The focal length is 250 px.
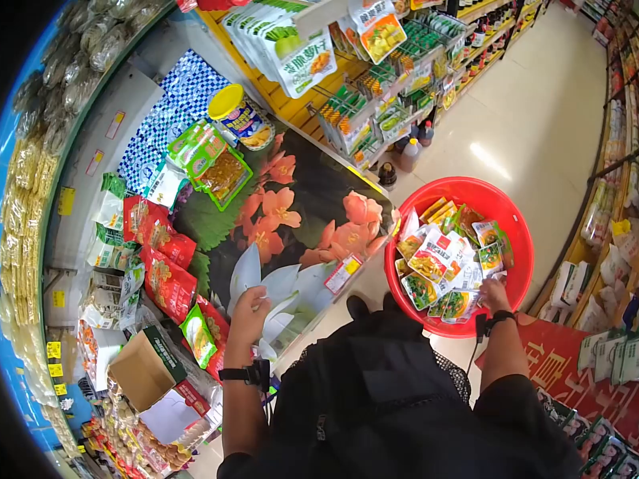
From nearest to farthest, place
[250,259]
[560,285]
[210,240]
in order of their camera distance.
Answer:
[250,259] → [210,240] → [560,285]

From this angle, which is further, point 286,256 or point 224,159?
point 224,159

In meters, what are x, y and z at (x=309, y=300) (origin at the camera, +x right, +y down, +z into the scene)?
(-0.026, 0.138, 0.551)

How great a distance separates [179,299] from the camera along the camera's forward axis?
61.9 centimetres

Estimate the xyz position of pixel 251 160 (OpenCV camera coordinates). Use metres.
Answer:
(-0.199, -0.224, 0.667)

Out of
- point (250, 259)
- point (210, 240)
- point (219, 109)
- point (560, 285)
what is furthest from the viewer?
point (560, 285)

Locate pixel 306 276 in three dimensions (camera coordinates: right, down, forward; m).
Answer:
(-0.030, 0.083, 0.557)

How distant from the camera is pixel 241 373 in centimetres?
38.3

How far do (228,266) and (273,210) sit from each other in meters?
0.192

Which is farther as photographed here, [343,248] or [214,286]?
[214,286]

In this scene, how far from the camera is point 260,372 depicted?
1.399 ft

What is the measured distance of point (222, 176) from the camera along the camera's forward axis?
26.05 inches

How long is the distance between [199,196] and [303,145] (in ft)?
1.192

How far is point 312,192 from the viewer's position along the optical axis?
586 mm

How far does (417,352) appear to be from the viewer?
0.355 m

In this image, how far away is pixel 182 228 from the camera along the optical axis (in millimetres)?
714

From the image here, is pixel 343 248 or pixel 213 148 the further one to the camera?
pixel 213 148

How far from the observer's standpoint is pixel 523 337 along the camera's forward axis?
0.870m

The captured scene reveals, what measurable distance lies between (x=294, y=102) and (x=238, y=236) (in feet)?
1.464

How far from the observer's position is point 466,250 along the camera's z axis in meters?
0.711

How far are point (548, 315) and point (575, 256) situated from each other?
0.473 m

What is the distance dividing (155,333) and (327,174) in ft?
2.172

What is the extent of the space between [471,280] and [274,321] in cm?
61.9
